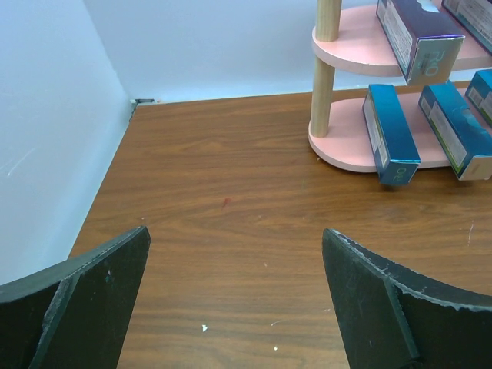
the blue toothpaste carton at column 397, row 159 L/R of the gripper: right
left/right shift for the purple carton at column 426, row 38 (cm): 17 right
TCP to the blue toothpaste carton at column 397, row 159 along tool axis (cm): 21
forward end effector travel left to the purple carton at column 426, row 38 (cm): 20
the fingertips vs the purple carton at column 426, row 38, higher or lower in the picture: lower
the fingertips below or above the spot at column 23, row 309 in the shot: above
